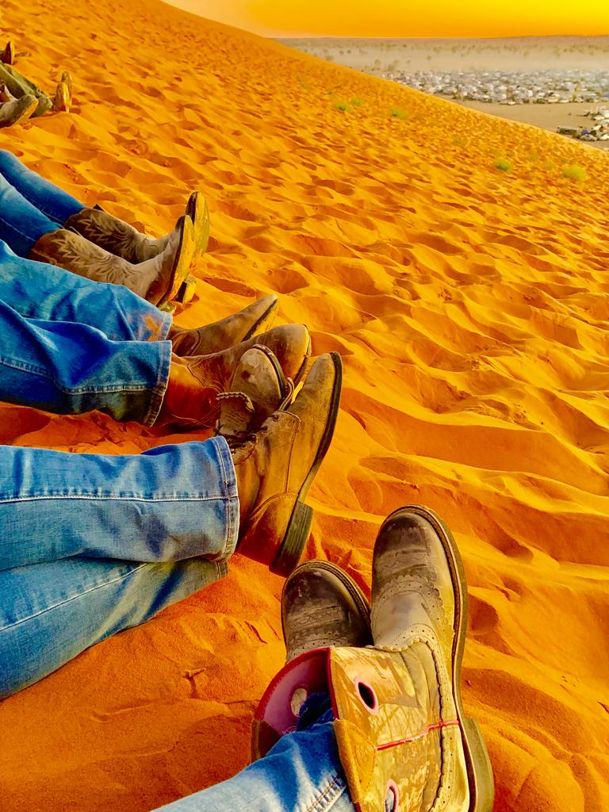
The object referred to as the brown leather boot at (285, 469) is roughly 26.4 cm long.
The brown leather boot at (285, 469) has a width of 10.4 cm.
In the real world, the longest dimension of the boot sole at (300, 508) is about 27.8 cm.
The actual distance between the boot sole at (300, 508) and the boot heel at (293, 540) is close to 4.2 cm.
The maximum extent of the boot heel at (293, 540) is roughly 9.1 cm.
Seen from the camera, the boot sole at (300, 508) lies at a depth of 104.3 cm.
